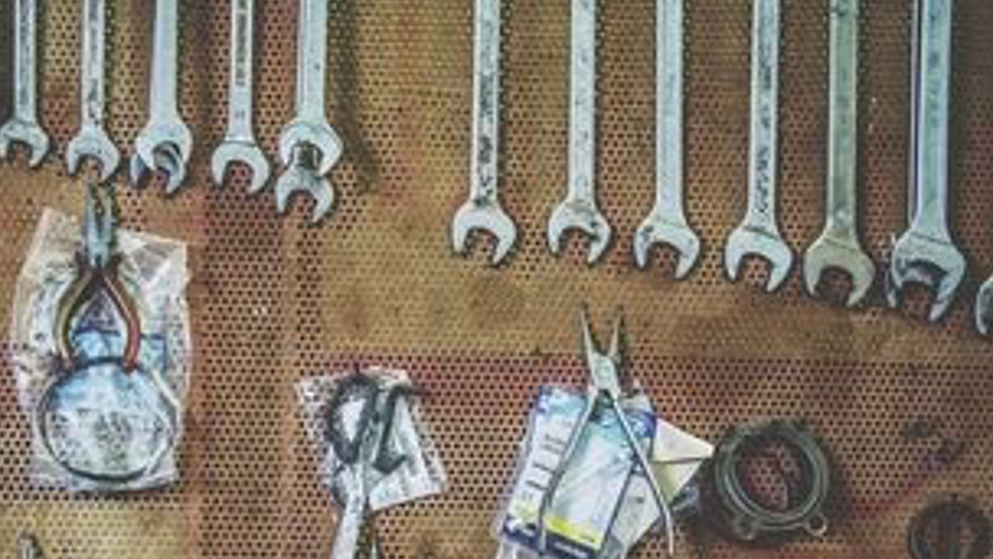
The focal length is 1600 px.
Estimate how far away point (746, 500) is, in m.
2.35
